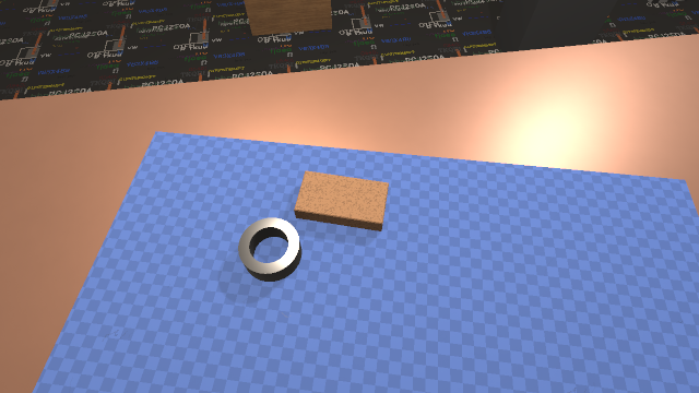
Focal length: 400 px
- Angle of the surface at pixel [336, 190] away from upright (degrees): 90
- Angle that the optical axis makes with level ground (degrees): 59
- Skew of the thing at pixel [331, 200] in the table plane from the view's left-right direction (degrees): 10
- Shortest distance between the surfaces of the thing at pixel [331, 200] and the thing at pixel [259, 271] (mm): 14
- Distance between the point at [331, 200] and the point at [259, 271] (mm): 86
